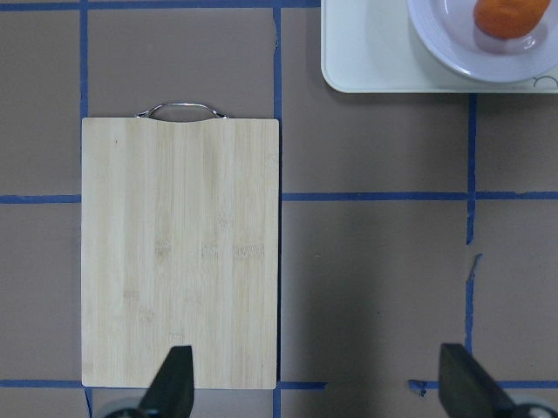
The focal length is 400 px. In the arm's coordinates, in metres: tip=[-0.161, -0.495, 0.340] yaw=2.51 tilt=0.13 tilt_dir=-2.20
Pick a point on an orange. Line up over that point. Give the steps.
Orange: at (506, 19)
Spot straight below the gripper: (294, 261)
Gap right in the picture: about 0.234 m
Gap up in the picture: about 0.265 m
Picture right, in the arm's axes = (cos(yaw), sin(yaw)) = (cos(2.51), sin(2.51)) = (-0.807, 0.590)
Picture up, in the arm's axes = (-sin(yaw), cos(yaw)) = (-0.590, -0.807)
Move = gap right * picture right + gap up * picture up = 0.234 * (-0.807, 0.590) + 0.265 * (-0.590, -0.807) = (-0.345, -0.076) m
New position = tip + move = (-0.161, -0.495) + (-0.345, -0.076) = (-0.506, -0.571) m
Length of the move = sqrt((-0.345)^2 + (-0.076)^2) = 0.353 m
Lined up already (within 0.02 m)? 0.353 >= 0.02, so no
